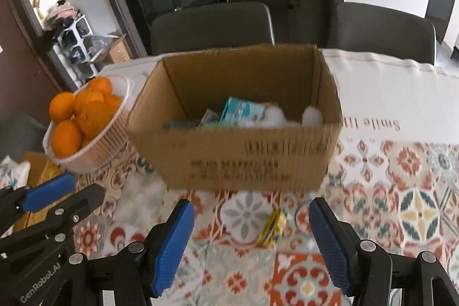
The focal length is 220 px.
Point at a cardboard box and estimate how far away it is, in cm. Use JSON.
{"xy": [286, 158], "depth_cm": 24.1}
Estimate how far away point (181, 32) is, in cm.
57.5
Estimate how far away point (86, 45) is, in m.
1.287
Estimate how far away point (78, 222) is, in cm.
11.0
